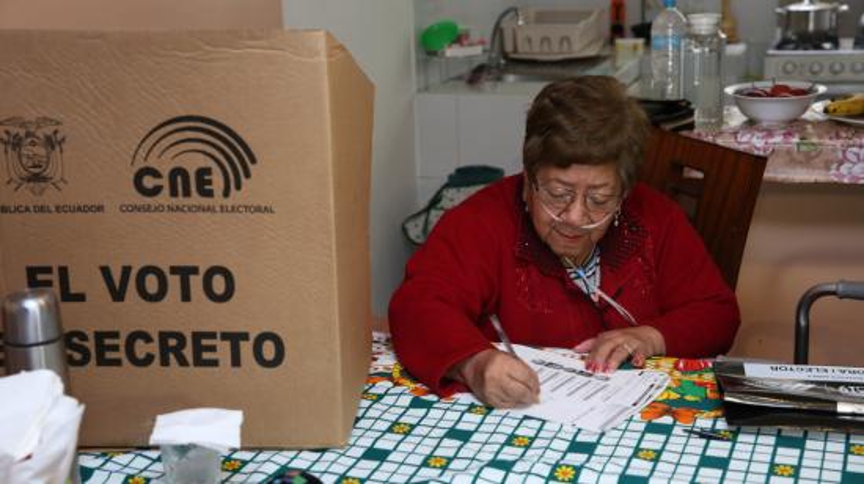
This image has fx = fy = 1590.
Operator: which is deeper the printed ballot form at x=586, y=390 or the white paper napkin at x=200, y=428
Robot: It would be the printed ballot form.
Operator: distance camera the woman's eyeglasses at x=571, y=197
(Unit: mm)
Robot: Close to 2731 millimetres.
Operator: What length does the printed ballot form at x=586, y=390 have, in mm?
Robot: Roughly 291 millimetres at its longest.
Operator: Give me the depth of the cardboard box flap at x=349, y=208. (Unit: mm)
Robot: Its depth is about 2231 millimetres.
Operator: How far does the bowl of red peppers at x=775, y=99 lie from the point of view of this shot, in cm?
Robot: 354.0 centimetres.
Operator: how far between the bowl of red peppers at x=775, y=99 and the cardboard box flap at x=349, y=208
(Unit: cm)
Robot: Around 159.9 centimetres.
